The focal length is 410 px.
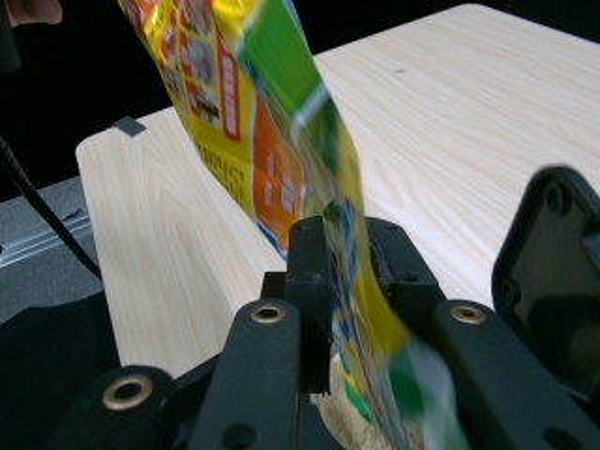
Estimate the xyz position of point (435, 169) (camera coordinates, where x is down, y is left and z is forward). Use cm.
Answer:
(-5.0, -12.2, 36.2)

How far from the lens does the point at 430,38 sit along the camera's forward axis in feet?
1.78

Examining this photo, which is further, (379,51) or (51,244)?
(51,244)

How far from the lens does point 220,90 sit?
0.479 feet

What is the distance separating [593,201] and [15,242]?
1.52m

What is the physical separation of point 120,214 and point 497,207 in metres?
0.33

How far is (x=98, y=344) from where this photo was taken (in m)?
0.37

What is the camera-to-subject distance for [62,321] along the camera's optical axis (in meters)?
0.39

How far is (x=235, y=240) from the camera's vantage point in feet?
1.10

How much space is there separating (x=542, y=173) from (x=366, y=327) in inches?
3.22

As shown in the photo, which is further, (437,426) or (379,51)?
(379,51)

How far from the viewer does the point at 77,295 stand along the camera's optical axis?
1.12 meters

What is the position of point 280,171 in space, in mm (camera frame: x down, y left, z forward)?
(-19, 7, 145)

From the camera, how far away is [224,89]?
0.467 ft

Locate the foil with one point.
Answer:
[285,122]

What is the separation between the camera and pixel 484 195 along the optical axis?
0.33 meters

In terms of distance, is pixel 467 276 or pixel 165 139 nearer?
pixel 467 276

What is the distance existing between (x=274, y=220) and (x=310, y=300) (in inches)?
3.89
